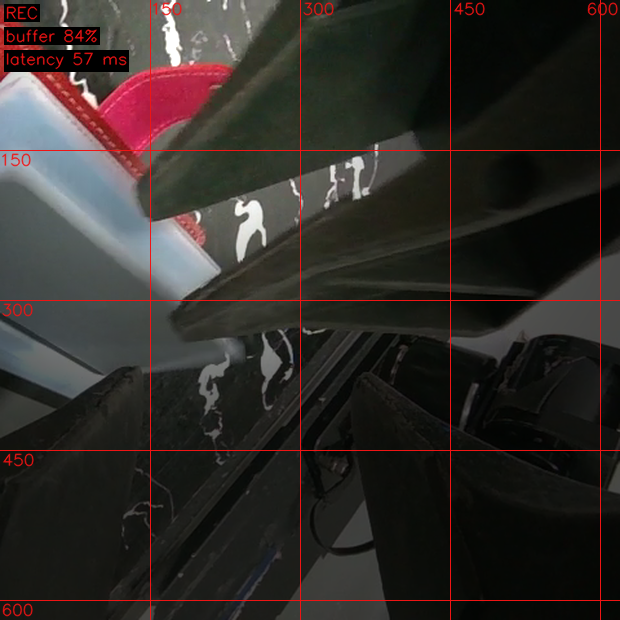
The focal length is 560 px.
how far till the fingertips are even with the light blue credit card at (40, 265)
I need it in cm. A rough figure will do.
2 cm.
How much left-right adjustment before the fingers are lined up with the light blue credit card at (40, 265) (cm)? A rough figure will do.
Left 5 cm.
